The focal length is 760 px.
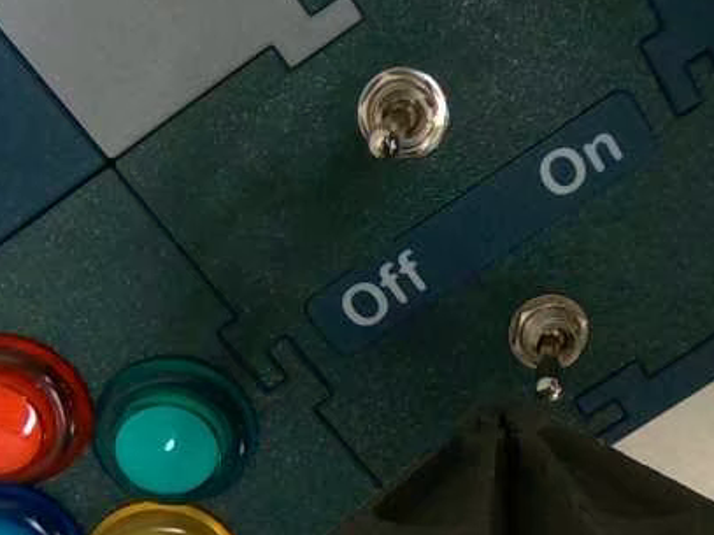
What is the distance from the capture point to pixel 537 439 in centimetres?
11.1

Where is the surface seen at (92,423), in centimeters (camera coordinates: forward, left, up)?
(16.2, 5.4, -3.2)

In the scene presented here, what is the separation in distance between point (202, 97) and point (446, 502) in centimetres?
9.0

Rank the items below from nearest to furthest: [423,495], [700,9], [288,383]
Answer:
1. [423,495]
2. [700,9]
3. [288,383]

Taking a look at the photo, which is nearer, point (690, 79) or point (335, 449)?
point (690, 79)

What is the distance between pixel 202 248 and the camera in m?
0.154

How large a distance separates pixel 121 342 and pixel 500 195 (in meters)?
0.082

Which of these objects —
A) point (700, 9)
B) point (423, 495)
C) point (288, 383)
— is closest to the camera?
point (423, 495)

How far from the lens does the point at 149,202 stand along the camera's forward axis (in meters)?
0.151

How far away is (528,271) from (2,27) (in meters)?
0.107

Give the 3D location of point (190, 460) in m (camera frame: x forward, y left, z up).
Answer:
(0.157, 0.033, -0.039)

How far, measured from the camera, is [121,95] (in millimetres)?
146

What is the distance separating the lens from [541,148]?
0.483ft

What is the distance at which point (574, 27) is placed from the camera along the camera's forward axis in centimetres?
14.1

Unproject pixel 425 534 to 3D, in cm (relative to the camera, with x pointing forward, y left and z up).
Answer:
(8.4, -0.8, -3.0)

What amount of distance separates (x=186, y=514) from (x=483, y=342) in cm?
7.5

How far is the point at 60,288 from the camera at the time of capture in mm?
156

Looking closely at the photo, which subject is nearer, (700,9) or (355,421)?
(700,9)

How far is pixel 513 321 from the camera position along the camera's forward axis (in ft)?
0.514

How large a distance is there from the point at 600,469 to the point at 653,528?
0.019 m

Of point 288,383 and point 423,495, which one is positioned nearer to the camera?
point 423,495

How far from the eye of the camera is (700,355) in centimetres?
15.9
